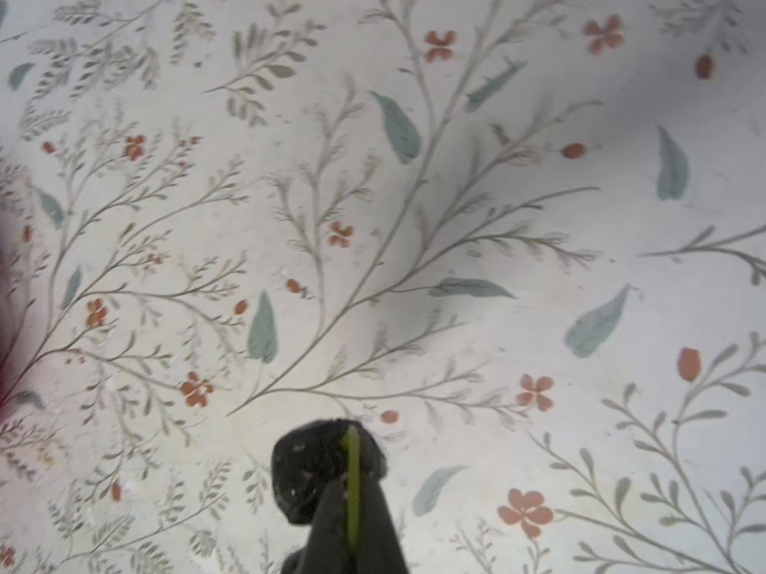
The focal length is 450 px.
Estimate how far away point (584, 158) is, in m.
0.174
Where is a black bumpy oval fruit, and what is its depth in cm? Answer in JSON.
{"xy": [309, 454], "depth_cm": 10.7}
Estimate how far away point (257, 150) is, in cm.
22.1
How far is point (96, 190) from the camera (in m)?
0.253
